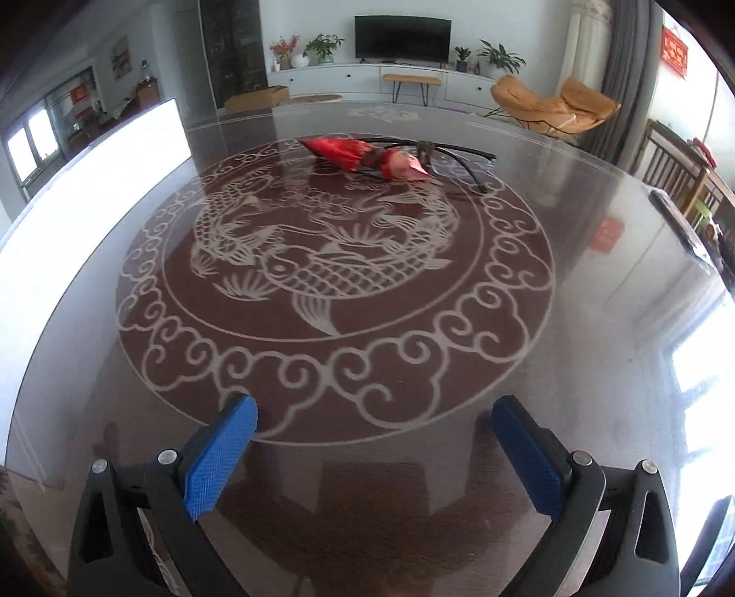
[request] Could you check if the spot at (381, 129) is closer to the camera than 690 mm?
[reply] Yes.
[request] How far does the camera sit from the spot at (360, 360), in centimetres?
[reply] 12.8 cm.
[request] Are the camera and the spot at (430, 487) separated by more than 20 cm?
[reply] No.
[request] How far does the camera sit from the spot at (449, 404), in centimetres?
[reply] 11.5 cm.
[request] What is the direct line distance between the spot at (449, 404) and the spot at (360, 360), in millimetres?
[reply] 45 mm.
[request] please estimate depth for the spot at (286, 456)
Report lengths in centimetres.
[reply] 10.2 cm.
